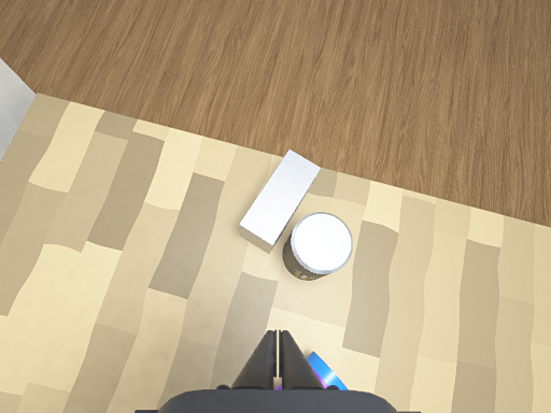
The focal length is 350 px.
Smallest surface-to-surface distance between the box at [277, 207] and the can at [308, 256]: 1.1 centimeters
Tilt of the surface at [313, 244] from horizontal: 0°
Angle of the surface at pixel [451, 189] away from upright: 90°
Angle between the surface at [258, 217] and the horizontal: 0°
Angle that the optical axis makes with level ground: 73°
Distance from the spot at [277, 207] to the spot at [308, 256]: 8.4 centimeters
